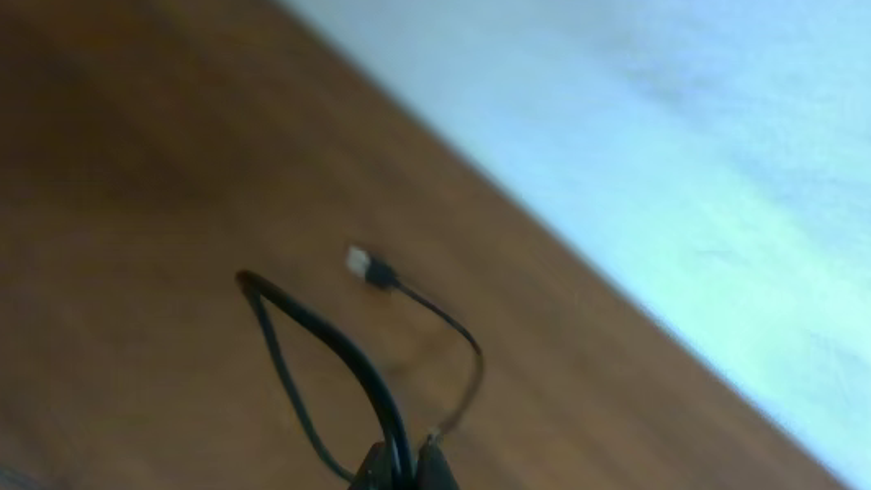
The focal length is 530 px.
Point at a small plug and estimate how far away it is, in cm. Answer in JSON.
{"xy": [364, 264], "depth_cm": 32.0}
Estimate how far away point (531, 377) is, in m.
0.319
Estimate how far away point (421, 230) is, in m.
0.346
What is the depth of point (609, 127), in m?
0.302
